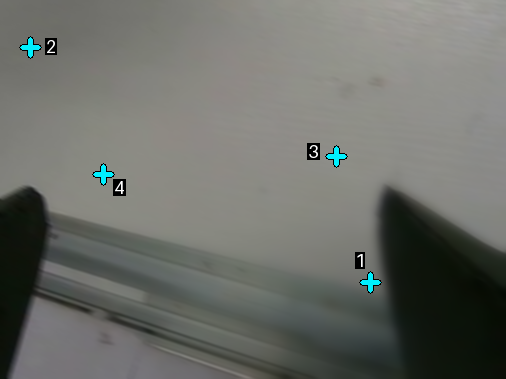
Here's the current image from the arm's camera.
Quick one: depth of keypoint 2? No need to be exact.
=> 358mm
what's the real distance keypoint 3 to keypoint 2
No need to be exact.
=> 191mm
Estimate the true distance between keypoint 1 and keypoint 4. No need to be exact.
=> 160mm
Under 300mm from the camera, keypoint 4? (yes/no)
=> no
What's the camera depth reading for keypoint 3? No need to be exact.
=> 318mm
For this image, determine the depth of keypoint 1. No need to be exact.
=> 322mm
